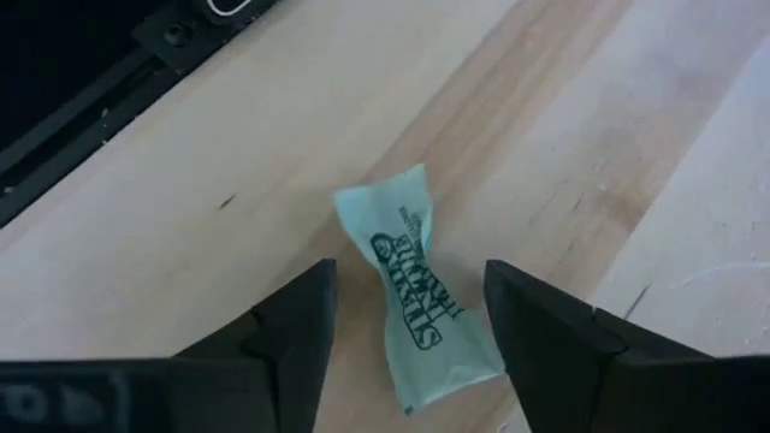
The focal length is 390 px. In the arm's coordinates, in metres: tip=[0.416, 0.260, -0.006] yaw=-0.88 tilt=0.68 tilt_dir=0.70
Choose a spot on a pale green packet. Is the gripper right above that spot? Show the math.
Pale green packet: at (445, 359)
Spot straight below the gripper: (420, 280)
Error right in the image ~ 0.005 m
Error up in the image ~ -0.020 m
Image right, in the arm's axes = (cos(yaw), sin(yaw)) = (cos(-0.88), sin(-0.88)) = (0.637, -0.771)
Image up, in the arm's axes = (-sin(yaw), cos(yaw)) = (0.771, 0.637)
Move = error right * image right + error up * image up = 0.005 * (0.637, -0.771) + (-0.020) * (0.771, 0.637) = (-0.012, -0.017) m
Goal = tip + move = (0.416, 0.260) + (-0.012, -0.017) = (0.404, 0.243) m
Length of the move = sqrt((-0.012)**2 + (-0.017)**2) = 0.021 m
Lined up (within 0.02 m)? 0.021 >= 0.02, so no
